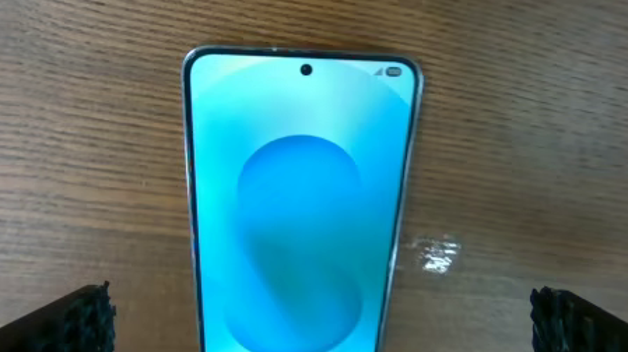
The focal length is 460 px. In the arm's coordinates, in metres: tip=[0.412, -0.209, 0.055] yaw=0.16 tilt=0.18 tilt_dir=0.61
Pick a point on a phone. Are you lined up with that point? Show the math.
Phone: pixel (300, 115)
Spot straight below the gripper: (303, 188)
Offset right in the picture ~ -0.001 m
Offset up in the picture ~ 0.025 m
Picture right, in the arm's axes = (cos(yaw), sin(yaw)) = (cos(0.16), sin(0.16)) = (0.987, 0.159)
Picture up, in the arm's axes = (-sin(yaw), cos(yaw)) = (-0.159, 0.987)
Move = offset right * picture right + offset up * picture up = -0.001 * (0.987, 0.159) + 0.025 * (-0.159, 0.987) = (-0.005, 0.025) m
Goal = tip + move = (0.412, -0.209) + (-0.005, 0.025) = (0.407, -0.184) m
Length of the move = sqrt((-0.005)**2 + 0.025**2) = 0.025 m
Lined up (within 0.02 m)? 0.025 >= 0.02, so no
